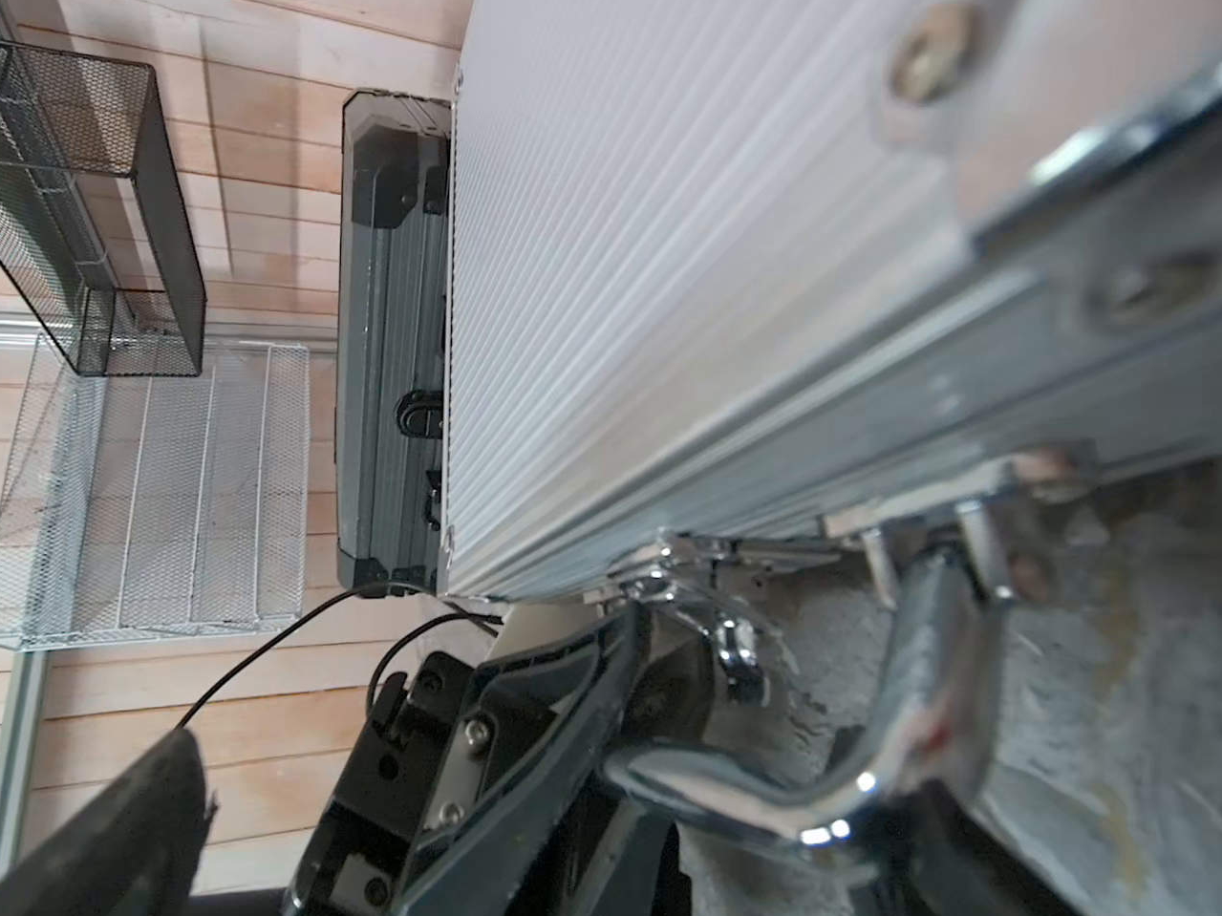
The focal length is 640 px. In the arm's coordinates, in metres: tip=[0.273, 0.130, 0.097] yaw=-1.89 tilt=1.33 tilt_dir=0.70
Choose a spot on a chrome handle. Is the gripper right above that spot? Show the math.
Chrome handle: at (834, 790)
Going straight down, the gripper lands at: (982, 705)
Error right in the picture ≈ 0.027 m, ignoring height (the point only appears left of the landing spot because of the viewpoint)
Error up in the picture ≈ 0.006 m, ignoring height (the point only appears below the landing spot because of the viewpoint)
Picture right, in the arm's axes = (cos(yaw), sin(yaw)) = (cos(-1.89), sin(-1.89)) = (-0.314, -0.949)
Picture up, in the arm's axes = (-sin(yaw), cos(yaw)) = (0.949, -0.314)
Move = error right * picture right + error up * picture up = 0.027 * (-0.314, -0.949) + 0.006 * (0.949, -0.314) = (-0.003, -0.028) m
Goal = tip + move = (0.273, 0.130) + (-0.003, -0.028) = (0.270, 0.102) m
Distance to move = sqrt((-0.003)^2 + (-0.028)^2) = 0.028 m
Lined up (within 0.02 m)? 0.028 >= 0.02, so no
